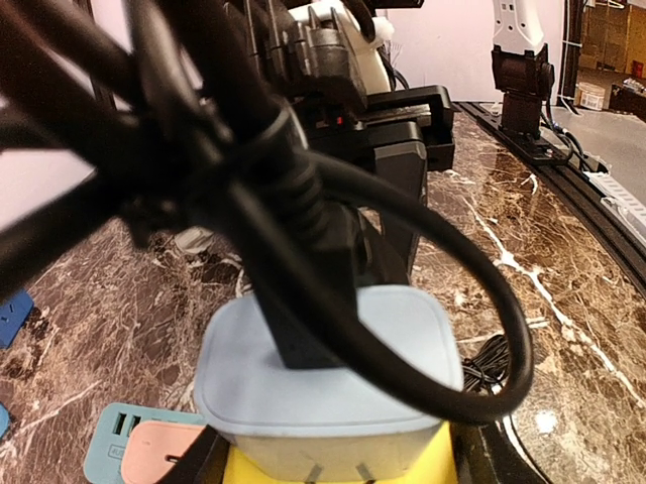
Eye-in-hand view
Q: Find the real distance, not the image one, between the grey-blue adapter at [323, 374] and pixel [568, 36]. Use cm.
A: 85.1 centimetres or so.
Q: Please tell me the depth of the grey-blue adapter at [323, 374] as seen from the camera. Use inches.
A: Maybe 1.9 inches.
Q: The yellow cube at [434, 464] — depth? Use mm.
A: It's roughly 63 millimetres from the lens.
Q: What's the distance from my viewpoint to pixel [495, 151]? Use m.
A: The camera is 0.429 metres from pixel [495, 151].
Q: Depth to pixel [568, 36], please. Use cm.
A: Around 51.0 centimetres.
